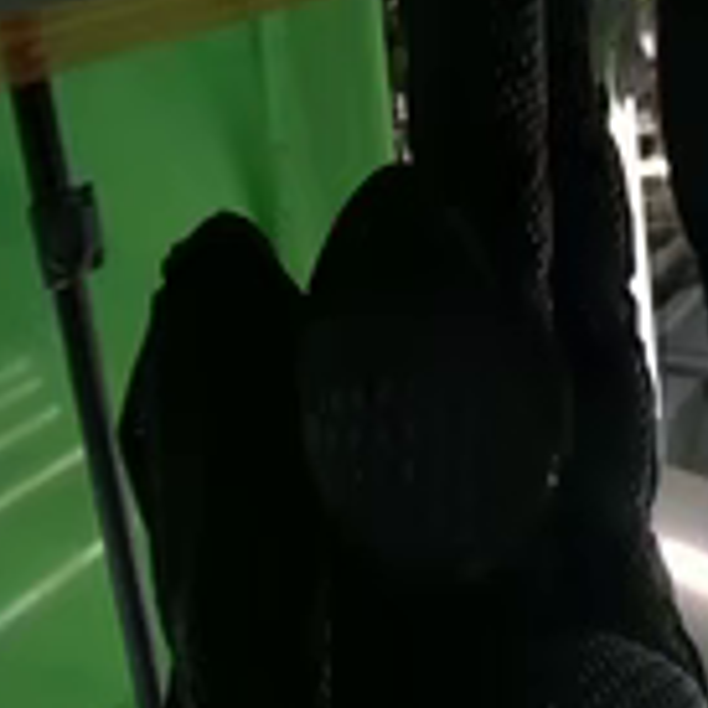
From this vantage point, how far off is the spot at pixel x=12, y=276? 112.4 centimetres
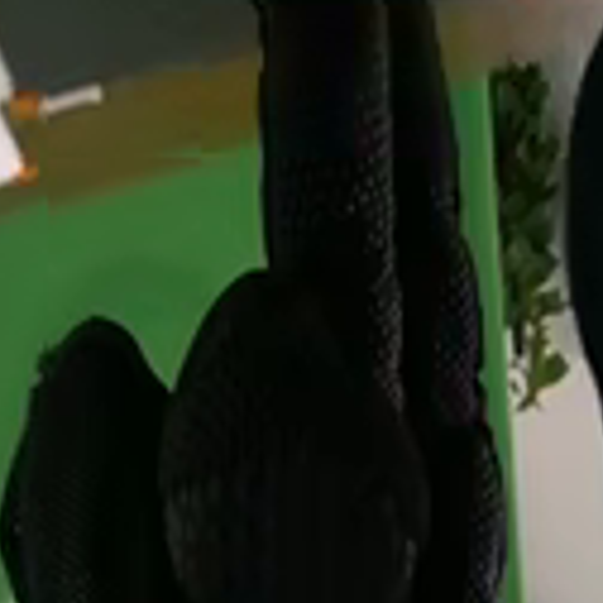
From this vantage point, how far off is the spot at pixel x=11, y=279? 113.2 centimetres
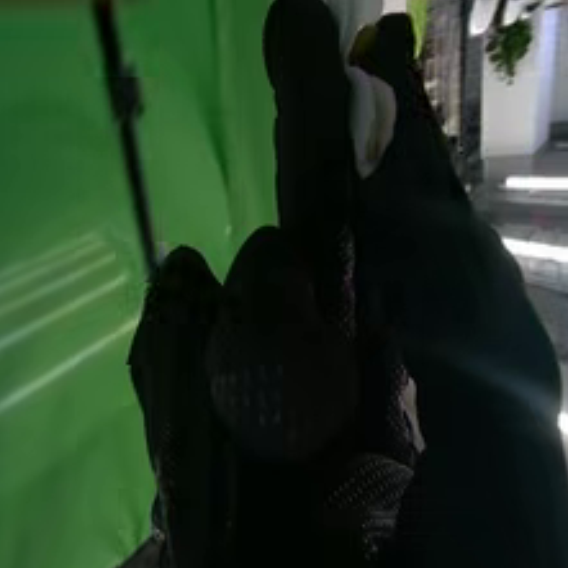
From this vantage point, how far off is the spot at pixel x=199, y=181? 125.4 centimetres
